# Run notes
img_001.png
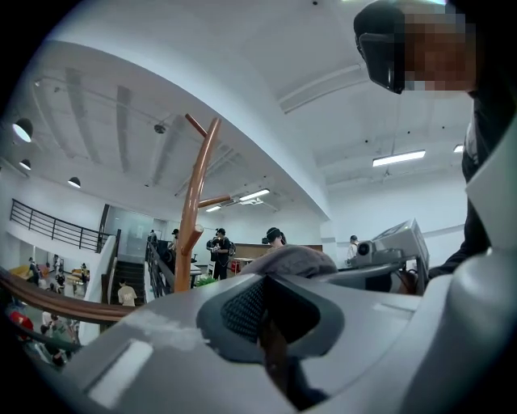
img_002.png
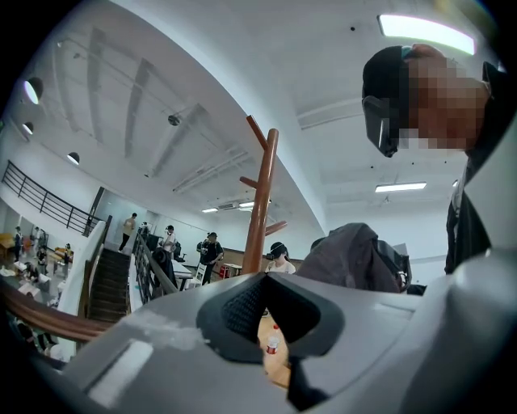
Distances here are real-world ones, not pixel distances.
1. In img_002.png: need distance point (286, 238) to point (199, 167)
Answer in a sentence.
The Euclidean distance from point (286, 238) to point (199, 167) measures 363 cm.
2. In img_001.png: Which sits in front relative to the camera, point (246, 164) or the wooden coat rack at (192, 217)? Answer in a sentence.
In the depth comparison of point (246, 164) and the wooden coat rack at (192, 217), the closer one is the wooden coat rack at (192, 217).
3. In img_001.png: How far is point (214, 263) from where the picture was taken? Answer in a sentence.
The scene depth at point (214, 263) is 299 cm.
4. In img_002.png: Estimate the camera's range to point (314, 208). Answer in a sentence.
Point (314, 208) has a depth from the camera of 191 cm.
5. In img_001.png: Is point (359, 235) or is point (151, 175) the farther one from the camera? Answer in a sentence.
Of the two, point (359, 235) and point (151, 175), the farther is point (151, 175).
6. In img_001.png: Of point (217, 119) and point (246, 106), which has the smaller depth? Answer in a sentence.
Measured from the camera, the closer of point (217, 119) and point (246, 106) is point (217, 119).
